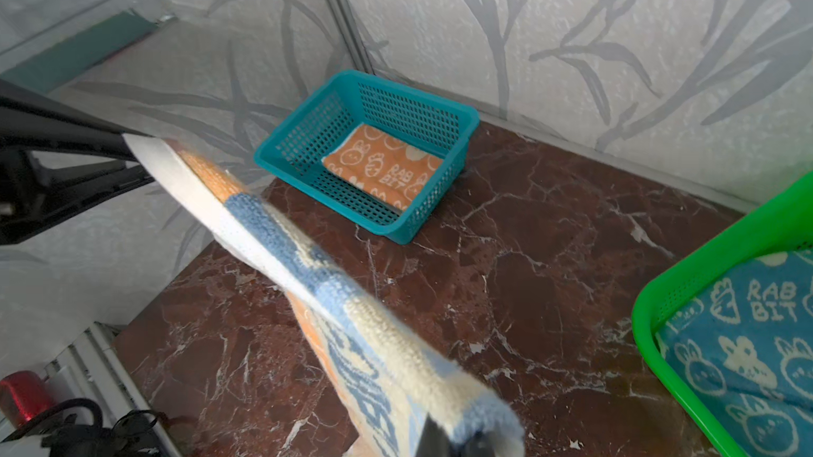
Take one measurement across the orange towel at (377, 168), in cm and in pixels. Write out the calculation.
Real size ≈ 12.7 cm
Endpoints: (365, 192), (394, 137)
Size in the image = √((394 - 365)² + (192 - 137)²) = 62 px
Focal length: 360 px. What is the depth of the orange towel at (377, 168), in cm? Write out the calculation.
Depth = focal length × real size / size in the image = 360 × 12.7 / 62 = 73.7 cm
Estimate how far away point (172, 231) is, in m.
0.697
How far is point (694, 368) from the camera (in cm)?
42.4
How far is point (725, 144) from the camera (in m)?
0.521
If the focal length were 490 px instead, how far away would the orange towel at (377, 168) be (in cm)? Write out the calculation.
Depth = focal length × real size / size in the image = 490 × 12.7 / 62 = 100.4 cm
